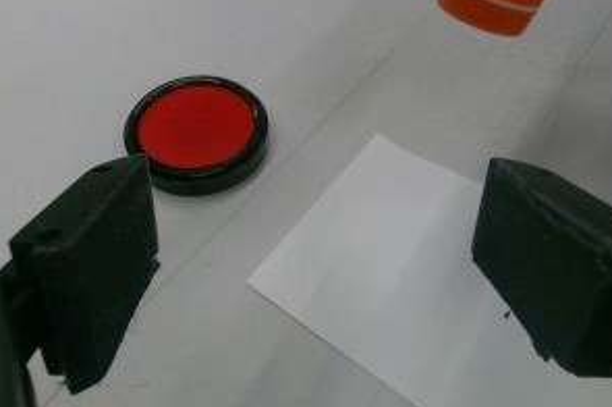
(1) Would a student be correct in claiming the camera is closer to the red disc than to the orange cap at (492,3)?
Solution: no
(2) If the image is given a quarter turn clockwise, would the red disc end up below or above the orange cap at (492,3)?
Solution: above
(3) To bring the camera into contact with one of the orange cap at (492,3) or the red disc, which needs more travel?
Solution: the red disc
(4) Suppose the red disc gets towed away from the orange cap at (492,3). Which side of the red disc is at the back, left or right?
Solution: right
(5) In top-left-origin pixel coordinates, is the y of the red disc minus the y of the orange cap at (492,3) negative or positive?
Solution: positive
